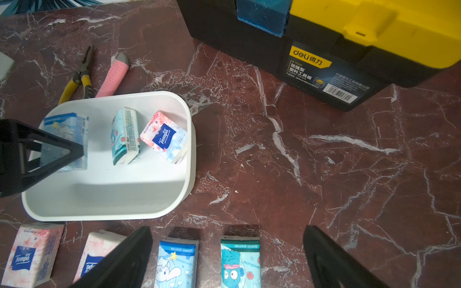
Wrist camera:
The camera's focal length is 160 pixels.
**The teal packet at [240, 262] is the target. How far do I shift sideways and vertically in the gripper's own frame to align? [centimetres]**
right 1.8 / down 13.6

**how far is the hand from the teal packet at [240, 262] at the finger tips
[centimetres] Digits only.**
15.0

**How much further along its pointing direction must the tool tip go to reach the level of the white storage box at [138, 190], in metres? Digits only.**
0.145

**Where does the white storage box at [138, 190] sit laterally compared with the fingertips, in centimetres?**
left 14.9

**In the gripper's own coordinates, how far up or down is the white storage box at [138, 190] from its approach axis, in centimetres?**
down 10.1

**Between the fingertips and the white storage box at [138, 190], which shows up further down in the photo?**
the fingertips

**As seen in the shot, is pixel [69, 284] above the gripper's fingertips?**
no

